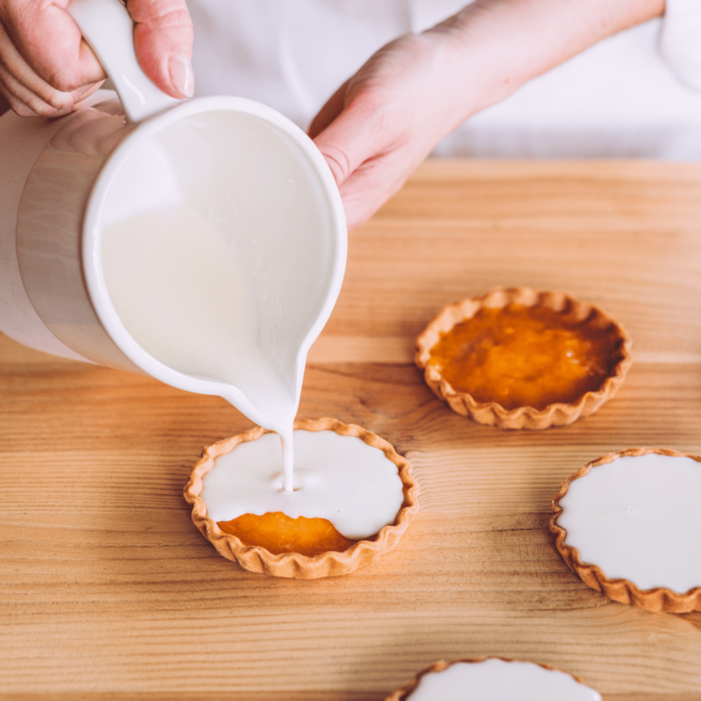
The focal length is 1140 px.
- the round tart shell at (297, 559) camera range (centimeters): 47.5
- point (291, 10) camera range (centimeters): 69.5
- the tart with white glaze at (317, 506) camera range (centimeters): 50.4
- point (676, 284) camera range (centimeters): 64.0
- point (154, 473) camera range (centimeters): 53.4
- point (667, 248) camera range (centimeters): 66.9
